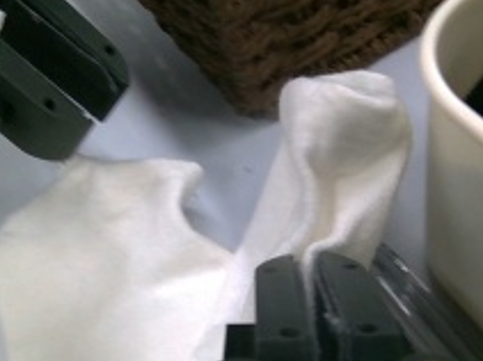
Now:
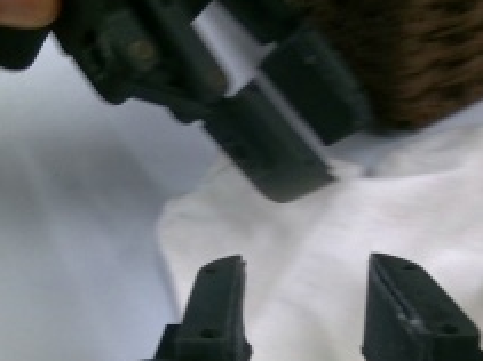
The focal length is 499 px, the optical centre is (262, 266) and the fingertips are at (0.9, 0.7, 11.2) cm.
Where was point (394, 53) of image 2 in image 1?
[225, 39]
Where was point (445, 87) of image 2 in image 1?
[291, 72]
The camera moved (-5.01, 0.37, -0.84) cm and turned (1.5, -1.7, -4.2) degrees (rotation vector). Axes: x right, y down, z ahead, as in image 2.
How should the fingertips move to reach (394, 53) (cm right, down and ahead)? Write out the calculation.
Same point in image 1: (225, 39)
Lens distortion: small
With the camera's turn undone = (225, 39) rotated by (-1.5, 1.7, 4.2) degrees = (256, 53)
Shift in x = 256 − 394 = -138 px
Pixels from centre = 256 − 262 = -6 px
Depth = (focal length × move right − pixels from centre × move ahead) / shift = (499 × (-5.01) − (-6) × (-0.84)) / (-138) = (-2499.99 − 5.04) / (-138) = -2505.03 / (-138) = 18.2 cm
Right of the camera = (x − centre x) × depth / focal length = (394 − 262) × 18.2 / 499 = 4.8 cm
Down from the camera = (y − centre y) × depth / focal length = (53 − 266) × 18.2 / 499 = -7.8 cm
Offset = (right, down, depth) − fingertips = (4.8, -7.8, 18.2) − (0.9, 0.7, 11.2) = (3.9, -8.5, 7.0) cm
Would closing now pinch that exact spot? no
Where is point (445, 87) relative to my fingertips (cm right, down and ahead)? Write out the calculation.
Same point in image 1: (291, 72)
Lens distortion: small
With the camera's turn undone = (291, 72) rotated by (-1.5, 1.7, 4.2) degrees = (319, 90)
Shift in x = 319 − 445 = -126 px
Pixels from centre = 319 − 262 = 57 px
Depth = (focal length × move right − pixels from centre × move ahead) / shift = (499 × (-5.01) − 57 × (-0.84)) / (-126) = (-2499.99 − (-47.88)) / (-126) = -2452.11 / (-126) = 19.5 cm
Right of the camera = (x − centre x) × depth / focal length = (445 − 262) × 19.5 / 499 = 7.2 cm
Down from the camera = (y − centre y) × depth / focal length = (87 − 266) × 19.5 / 499 = -7.0 cm
Offset = (right, down, depth) − fingertips = (7.2, -7.0, 19.5) − (0.9, 0.7, 11.2) = (6.3, -7.7, 8.3) cm
Would closing now pinch that exact spot? no
